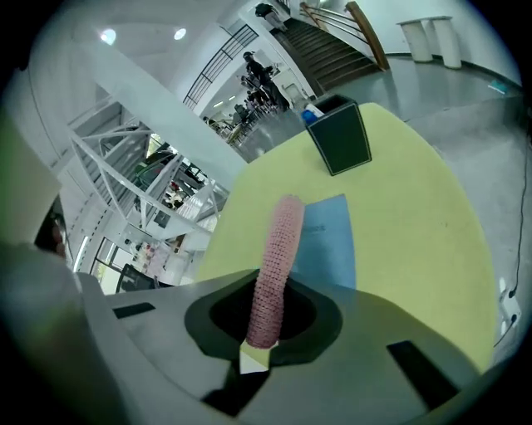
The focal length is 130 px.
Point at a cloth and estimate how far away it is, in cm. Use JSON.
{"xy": [283, 236], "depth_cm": 9.2}
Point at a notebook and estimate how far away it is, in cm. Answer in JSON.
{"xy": [328, 241], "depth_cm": 16.1}
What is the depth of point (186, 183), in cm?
296.4
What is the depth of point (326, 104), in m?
0.179
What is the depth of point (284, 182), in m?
0.319
